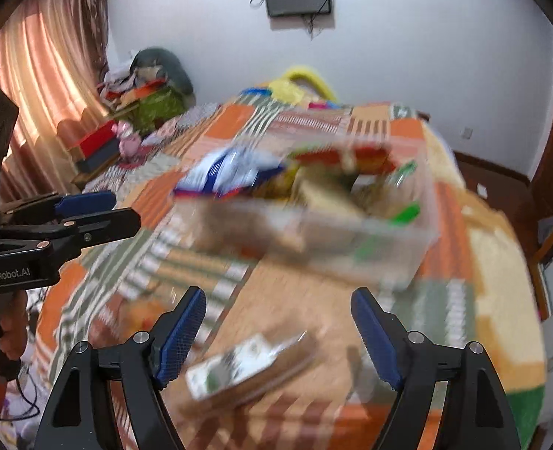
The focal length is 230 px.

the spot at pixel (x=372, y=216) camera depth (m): 0.188
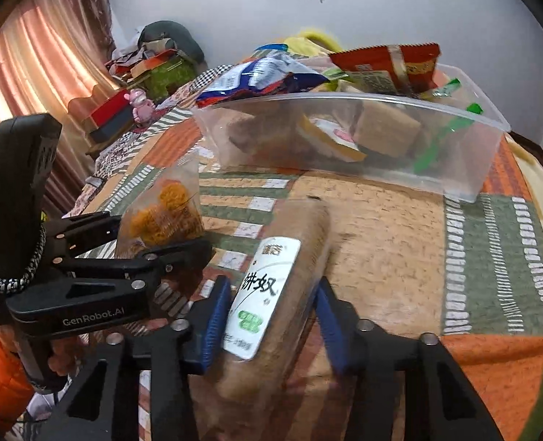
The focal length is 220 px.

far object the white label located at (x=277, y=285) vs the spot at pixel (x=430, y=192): spot at pixel (x=430, y=192)
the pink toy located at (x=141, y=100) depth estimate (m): 0.852
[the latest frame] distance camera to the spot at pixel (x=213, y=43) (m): 1.270
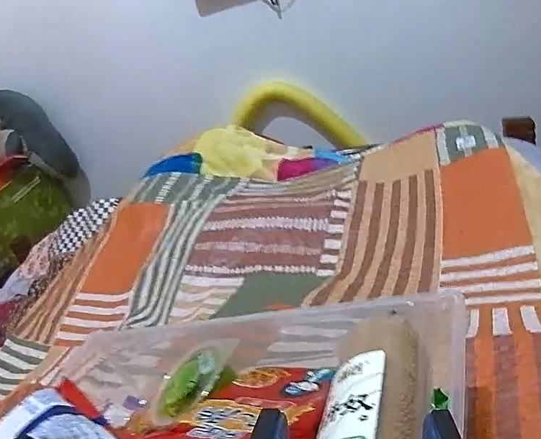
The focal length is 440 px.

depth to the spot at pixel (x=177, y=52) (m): 1.481
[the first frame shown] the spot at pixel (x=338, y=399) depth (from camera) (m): 0.116
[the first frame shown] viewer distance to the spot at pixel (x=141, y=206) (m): 0.381
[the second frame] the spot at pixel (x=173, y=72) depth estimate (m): 1.276
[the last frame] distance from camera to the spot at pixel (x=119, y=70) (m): 1.546
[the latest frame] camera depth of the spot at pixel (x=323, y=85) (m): 1.456
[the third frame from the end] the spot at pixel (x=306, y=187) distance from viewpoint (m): 0.210
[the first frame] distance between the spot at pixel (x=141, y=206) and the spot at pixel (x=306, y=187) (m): 0.330
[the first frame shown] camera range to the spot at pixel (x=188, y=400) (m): 0.122
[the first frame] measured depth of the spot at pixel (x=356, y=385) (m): 0.123
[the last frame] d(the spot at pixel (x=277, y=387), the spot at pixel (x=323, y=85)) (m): 1.375
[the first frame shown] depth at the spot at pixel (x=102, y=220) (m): 0.102
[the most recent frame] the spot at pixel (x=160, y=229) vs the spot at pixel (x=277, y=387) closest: spot at pixel (x=277, y=387)
